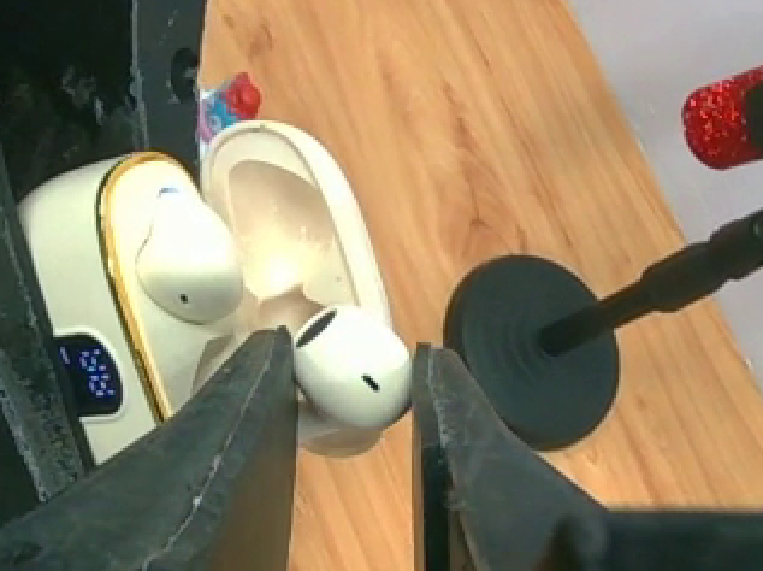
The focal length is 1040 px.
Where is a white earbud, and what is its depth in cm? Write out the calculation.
Location: (350, 357)
Endpoints: (315, 409), (391, 332)
Size in the image = √((391 − 315)² + (409 − 332)²) = 108 px
True size ≈ 1.5 cm
Depth = focal length × true size ÷ size in the image = 1040 × 1.5 ÷ 108 = 14.4 cm
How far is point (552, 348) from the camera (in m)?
0.561
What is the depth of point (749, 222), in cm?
43.7
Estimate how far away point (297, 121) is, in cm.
56.5
